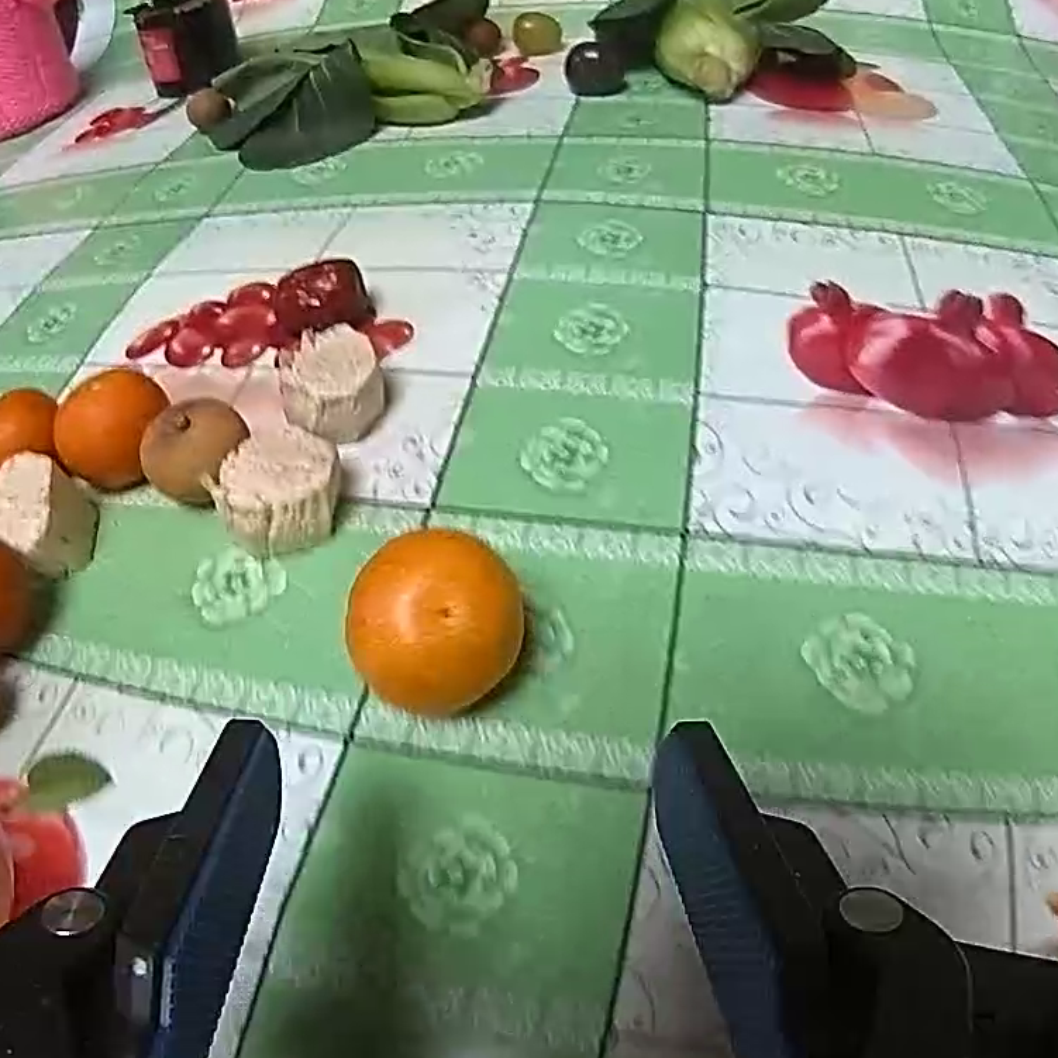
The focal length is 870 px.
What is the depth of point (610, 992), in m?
0.12
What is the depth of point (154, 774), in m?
0.16
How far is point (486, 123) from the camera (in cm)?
34.9
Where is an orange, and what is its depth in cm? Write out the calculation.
Pixel: (433, 619)
Opposite edges: (368, 687), (499, 556)
Apparent span = √((499 − 368)² + (687 − 556)²) = 185 px
True span ≈ 3.3 cm
Distance from the camera = focal length × true span / apparent span = 870 × 3.3 / 185 = 15.5 cm
